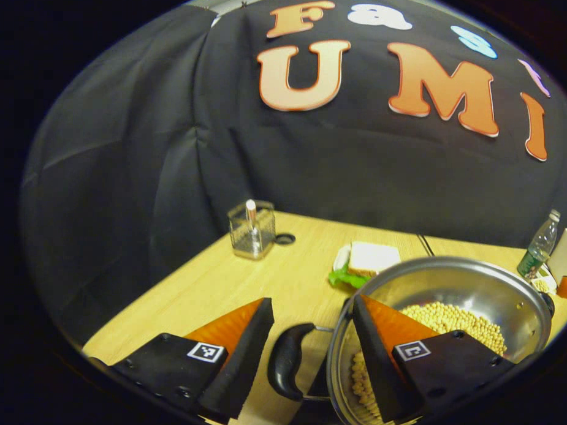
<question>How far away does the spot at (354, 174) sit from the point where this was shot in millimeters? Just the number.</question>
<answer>531</answer>
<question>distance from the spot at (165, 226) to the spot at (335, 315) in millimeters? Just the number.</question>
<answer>553</answer>
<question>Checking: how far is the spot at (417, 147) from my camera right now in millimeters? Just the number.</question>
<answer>409</answer>
